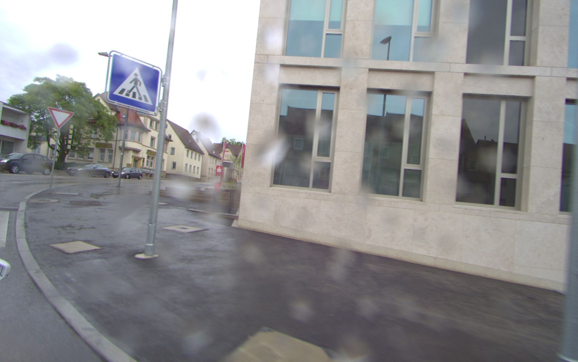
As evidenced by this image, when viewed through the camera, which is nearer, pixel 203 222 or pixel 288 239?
pixel 288 239

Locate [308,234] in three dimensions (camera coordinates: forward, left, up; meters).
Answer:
(9.01, -0.58, -1.56)

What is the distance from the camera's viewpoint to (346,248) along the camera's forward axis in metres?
8.77

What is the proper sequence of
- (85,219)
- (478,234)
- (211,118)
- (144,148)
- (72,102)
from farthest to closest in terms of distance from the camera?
(144,148)
(478,234)
(85,219)
(211,118)
(72,102)

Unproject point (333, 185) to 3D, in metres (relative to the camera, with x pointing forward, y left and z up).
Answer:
(9.05, -1.34, -0.13)

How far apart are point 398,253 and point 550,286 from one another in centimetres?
411

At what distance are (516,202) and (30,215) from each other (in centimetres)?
1327

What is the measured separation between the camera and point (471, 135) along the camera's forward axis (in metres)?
8.98

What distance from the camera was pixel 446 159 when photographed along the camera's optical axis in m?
8.68

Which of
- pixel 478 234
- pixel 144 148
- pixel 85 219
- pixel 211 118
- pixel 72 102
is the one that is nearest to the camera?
pixel 72 102

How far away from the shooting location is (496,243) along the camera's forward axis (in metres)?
8.38

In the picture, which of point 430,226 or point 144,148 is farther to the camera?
point 144,148

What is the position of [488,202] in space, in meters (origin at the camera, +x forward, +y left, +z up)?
(8.76, -5.89, -0.59)

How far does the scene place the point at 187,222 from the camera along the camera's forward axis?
9.09 metres

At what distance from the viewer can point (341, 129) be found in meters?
9.11

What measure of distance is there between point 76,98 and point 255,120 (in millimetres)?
5341

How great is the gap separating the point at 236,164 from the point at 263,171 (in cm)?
3962

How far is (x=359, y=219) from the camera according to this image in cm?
886

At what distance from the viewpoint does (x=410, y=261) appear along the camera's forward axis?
848 cm

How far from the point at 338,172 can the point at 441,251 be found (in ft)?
12.0

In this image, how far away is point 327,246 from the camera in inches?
340

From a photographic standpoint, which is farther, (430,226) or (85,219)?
(430,226)

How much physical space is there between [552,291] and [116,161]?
5402 centimetres
